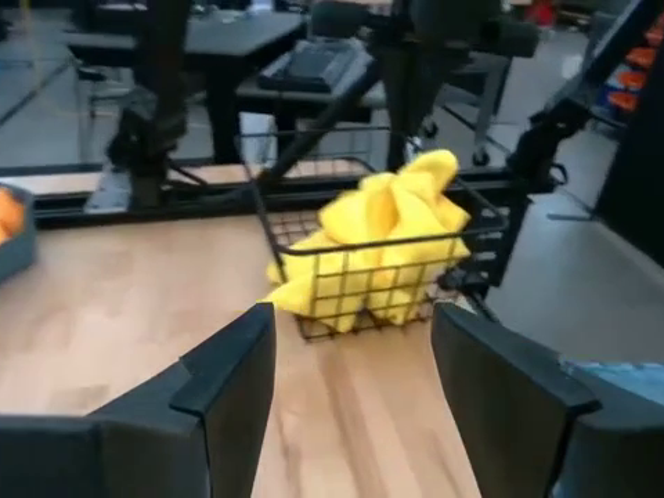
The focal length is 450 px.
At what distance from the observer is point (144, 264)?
0.539 meters

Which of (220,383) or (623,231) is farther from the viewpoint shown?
(623,231)

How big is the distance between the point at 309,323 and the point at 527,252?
6.309ft

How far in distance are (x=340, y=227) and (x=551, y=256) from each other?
76.18 inches

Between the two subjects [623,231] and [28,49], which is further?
[28,49]

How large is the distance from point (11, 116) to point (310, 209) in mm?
3775

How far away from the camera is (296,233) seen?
0.619 m

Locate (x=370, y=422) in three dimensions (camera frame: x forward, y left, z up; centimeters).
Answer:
(37.4, -3.1, -14.5)

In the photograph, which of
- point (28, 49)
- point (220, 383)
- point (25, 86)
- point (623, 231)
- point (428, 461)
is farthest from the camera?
point (28, 49)

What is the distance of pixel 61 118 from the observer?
339.7cm

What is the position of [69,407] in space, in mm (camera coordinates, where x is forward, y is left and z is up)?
(367, 222, -134)

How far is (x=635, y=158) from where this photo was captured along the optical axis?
2.193m

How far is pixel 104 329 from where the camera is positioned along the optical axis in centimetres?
44.5

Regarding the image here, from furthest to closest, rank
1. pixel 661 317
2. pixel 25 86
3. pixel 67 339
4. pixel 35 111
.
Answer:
pixel 25 86, pixel 35 111, pixel 661 317, pixel 67 339

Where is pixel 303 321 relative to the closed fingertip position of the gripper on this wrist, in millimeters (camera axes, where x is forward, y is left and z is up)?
(362, 36, -56)

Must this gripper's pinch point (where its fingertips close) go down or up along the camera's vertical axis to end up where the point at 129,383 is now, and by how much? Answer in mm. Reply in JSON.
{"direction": "down", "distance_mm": 101}

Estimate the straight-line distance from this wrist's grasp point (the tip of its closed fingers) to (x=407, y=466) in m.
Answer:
0.281

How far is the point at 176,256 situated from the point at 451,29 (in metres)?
0.400

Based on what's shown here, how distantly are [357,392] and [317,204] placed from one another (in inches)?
13.46

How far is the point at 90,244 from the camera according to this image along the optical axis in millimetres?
569

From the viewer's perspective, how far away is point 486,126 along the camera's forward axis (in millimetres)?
3077

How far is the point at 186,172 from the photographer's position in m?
0.684

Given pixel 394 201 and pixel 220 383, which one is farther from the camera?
pixel 394 201

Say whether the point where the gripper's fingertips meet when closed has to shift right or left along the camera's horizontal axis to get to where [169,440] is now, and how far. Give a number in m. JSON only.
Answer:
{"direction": "left", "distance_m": 0.024}

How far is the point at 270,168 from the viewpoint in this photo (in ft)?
2.094

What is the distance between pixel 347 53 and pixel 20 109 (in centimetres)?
358.8

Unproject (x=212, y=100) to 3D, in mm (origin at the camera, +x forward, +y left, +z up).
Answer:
(999, 270, 334)
